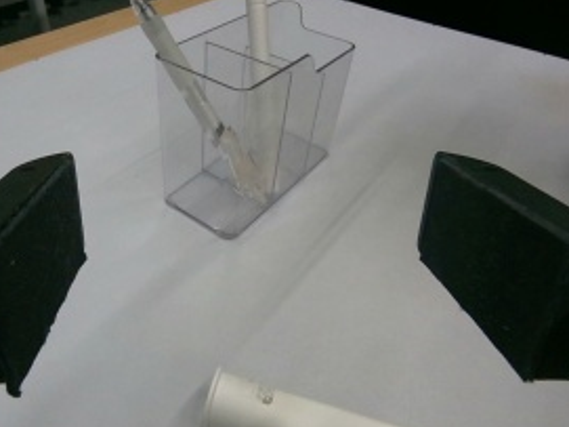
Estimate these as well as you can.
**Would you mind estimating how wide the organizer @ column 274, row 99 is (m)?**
0.146 meters

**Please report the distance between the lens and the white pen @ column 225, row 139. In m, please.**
Estimated at 0.238 meters.

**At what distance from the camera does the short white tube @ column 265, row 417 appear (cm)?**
About 17.9 centimeters.

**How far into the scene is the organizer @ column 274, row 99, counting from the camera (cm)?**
Close to 23.9 centimeters.

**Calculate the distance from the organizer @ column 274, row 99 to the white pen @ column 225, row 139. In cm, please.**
They're about 3.3 centimeters apart.

